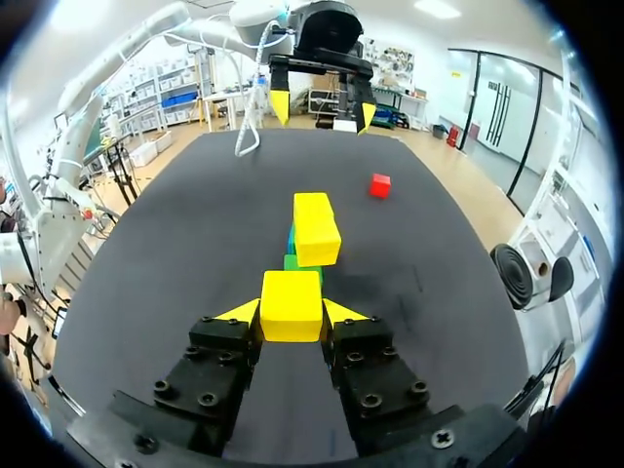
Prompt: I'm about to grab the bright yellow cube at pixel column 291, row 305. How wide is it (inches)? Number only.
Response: 1.1

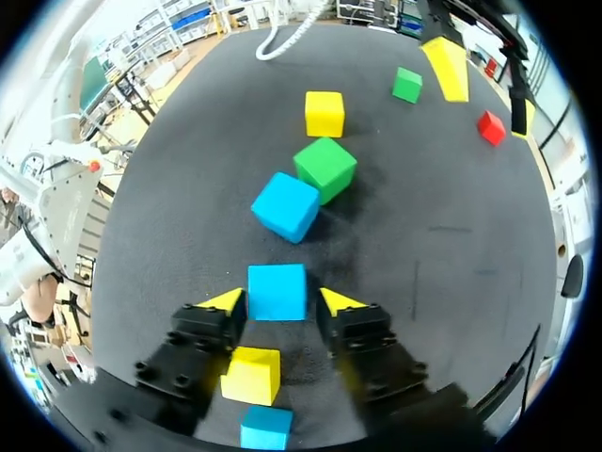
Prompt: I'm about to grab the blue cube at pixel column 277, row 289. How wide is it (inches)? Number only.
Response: 1.2

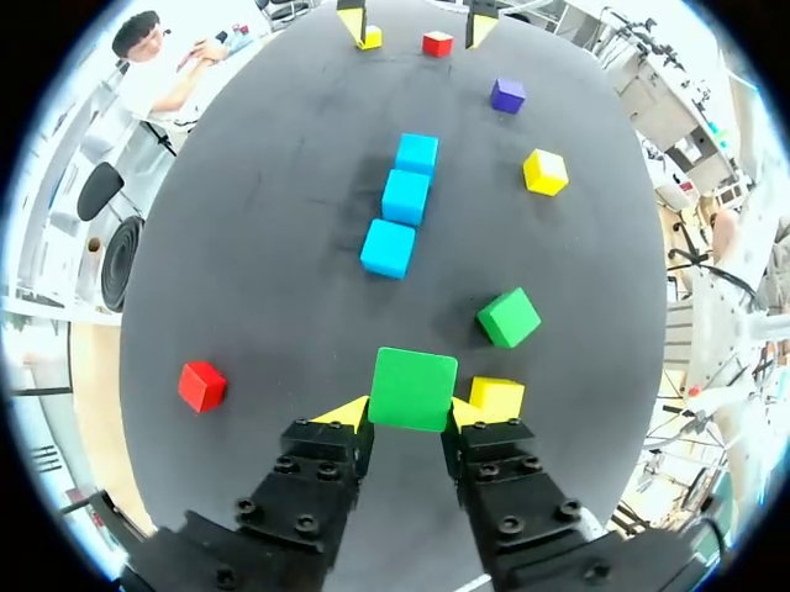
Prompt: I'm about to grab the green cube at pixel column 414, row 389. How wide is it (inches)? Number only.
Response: 1.3

